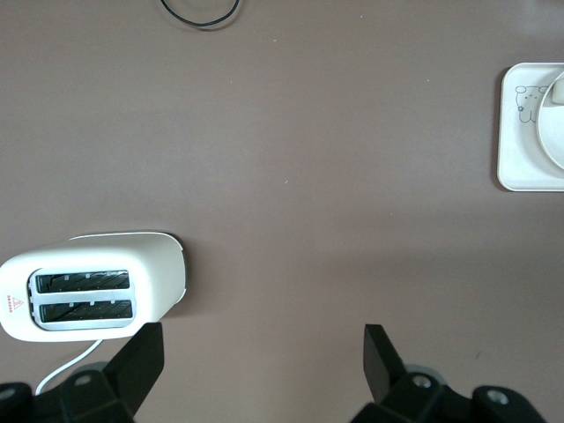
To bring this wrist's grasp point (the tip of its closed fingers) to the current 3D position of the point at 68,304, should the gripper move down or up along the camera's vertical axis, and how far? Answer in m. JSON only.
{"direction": "down", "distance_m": 0.068}

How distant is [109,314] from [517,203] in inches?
27.60

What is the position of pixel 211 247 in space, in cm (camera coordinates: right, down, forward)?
(-13.1, 5.7, 61.4)

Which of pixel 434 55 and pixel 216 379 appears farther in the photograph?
pixel 216 379

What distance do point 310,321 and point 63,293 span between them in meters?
0.396

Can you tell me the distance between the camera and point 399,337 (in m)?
0.627

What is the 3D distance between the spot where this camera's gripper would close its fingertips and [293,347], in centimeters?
49.9

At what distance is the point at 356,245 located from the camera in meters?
0.614

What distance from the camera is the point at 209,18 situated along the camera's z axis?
22.99 inches

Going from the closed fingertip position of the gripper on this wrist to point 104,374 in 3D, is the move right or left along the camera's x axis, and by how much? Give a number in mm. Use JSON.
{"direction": "left", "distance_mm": 50}

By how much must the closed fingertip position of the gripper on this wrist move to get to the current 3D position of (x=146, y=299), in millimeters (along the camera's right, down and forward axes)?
(-179, 53, 302)

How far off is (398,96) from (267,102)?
0.230 meters

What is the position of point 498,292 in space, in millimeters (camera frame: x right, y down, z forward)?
(391, 141, 620)

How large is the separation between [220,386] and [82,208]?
0.412 m

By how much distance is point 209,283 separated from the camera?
0.619 m

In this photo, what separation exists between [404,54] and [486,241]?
36.3cm

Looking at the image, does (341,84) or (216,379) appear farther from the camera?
(216,379)

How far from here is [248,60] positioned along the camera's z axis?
59.0 cm

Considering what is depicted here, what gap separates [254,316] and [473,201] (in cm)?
44.7

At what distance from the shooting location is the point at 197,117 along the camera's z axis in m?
0.597

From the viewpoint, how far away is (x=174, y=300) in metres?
0.566

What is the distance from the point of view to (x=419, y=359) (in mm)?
630

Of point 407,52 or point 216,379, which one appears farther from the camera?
point 216,379

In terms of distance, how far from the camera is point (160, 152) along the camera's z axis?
60.1 centimetres

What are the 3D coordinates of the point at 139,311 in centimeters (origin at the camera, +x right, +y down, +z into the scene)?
(-19.8, 13.1, 46.4)
